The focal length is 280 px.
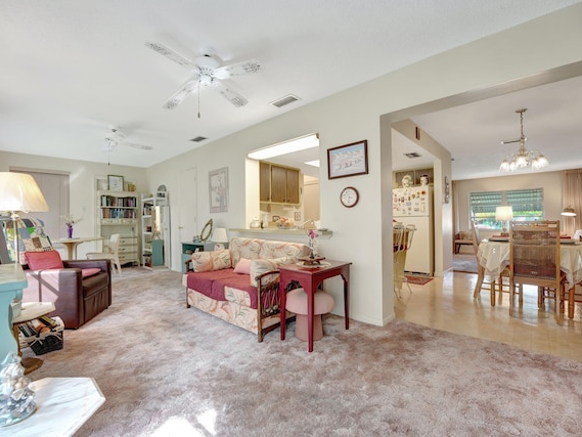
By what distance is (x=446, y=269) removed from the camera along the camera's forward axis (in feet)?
18.4

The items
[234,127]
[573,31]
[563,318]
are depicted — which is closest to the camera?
[573,31]

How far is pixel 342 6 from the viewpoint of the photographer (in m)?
1.88

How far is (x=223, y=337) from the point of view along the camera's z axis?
8.64 feet

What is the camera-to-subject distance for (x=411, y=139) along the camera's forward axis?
13.2ft

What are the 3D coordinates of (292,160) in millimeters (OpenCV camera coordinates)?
(8, -1030, 4905)

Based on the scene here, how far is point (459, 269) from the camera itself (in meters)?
6.00

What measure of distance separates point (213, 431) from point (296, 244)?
7.15 feet

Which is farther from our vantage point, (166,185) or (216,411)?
(166,185)

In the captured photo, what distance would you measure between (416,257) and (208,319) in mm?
4131

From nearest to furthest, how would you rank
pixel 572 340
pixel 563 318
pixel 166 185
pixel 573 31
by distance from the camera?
pixel 573 31, pixel 572 340, pixel 563 318, pixel 166 185

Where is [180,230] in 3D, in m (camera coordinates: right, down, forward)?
(-2.39, 0.26, 5.92)

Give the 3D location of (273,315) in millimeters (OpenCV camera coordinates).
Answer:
(-176, 952, 2713)

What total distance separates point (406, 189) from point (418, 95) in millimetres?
3287

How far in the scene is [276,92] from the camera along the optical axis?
3.08 metres

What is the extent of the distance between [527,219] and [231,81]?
32.1 ft

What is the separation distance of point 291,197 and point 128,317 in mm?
3227

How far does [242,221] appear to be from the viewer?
4323 millimetres

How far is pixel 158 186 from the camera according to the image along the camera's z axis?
261 inches

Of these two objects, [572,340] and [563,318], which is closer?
[572,340]

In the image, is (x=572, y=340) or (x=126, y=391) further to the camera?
(x=572, y=340)

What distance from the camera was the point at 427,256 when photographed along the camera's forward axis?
5.30 m

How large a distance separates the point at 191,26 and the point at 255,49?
52cm
